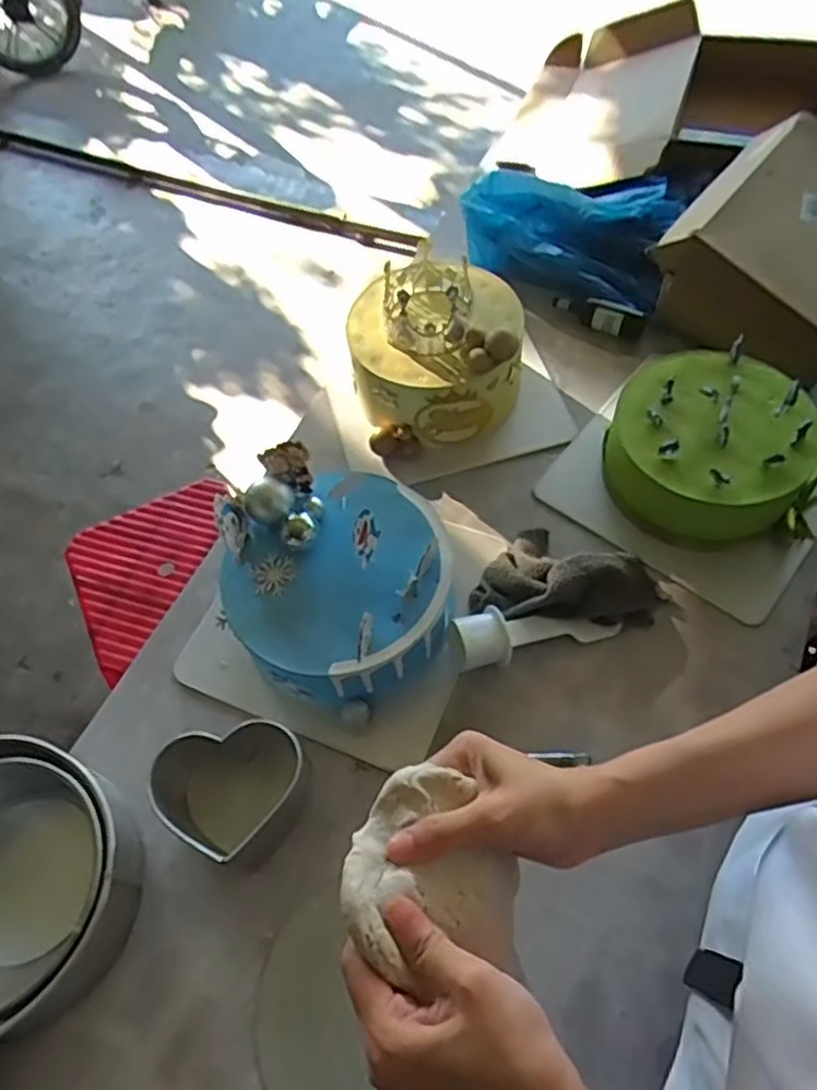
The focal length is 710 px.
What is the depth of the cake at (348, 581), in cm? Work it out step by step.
Edges: (301, 443), (302, 699)
Actual size: about 24.5 cm
Size in pixels = sqrt((302 - 301)^2 + (699 - 443)^2) = 256 px
Distance from the camera = focal length * actual size / size in pixels = 710 * 24.5 / 256 = 67.9 cm
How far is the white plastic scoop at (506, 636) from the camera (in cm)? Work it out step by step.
Edges: (462, 657), (621, 624)
Actual size: about 15.6 cm
Size in pixels = sqrt((621 - 462)^2 + (657 - 624)^2) = 162 px
Distance from the camera = focal length * actual size / size in pixels = 710 * 15.6 / 162 = 68.4 cm
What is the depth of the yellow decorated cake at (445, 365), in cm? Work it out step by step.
Edges: (423, 248), (423, 446)
Actual size: about 22.9 cm
Size in pixels = 446 - 248 = 198 px
Distance from the camera = focal length * actual size / size in pixels = 710 * 22.9 / 198 = 82.1 cm
